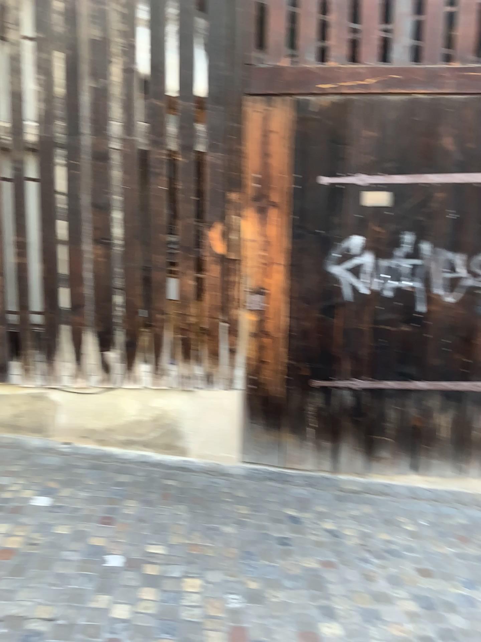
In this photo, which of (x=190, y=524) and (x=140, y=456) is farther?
(x=140, y=456)

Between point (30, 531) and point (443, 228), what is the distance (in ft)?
10.0

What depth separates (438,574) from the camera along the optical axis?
109 inches

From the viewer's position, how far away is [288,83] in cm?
345

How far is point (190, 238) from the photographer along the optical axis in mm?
3623

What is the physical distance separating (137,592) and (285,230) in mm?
2306

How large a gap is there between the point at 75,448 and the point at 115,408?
391 mm

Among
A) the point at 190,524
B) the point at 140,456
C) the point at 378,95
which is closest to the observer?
the point at 190,524

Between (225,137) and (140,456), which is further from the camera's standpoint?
(140,456)

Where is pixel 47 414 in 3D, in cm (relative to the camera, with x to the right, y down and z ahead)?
(-138, 68, 381)

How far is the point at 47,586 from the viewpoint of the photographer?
2.34 metres

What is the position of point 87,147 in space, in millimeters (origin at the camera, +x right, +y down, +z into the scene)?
(-1030, -1144, 3572)

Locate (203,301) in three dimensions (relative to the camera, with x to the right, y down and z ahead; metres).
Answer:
(-0.27, -0.12, 3.68)

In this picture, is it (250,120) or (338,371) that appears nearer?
(250,120)

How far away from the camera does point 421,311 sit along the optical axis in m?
3.63

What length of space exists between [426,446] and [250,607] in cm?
192

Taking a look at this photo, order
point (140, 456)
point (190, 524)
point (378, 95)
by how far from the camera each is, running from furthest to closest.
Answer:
point (140, 456) > point (378, 95) > point (190, 524)

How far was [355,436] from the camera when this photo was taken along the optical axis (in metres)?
3.78

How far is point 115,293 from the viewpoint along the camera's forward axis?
12.1ft

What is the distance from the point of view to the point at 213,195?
141 inches

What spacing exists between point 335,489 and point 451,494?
82 centimetres

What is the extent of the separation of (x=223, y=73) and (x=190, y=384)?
82.5 inches

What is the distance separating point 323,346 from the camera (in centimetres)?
370
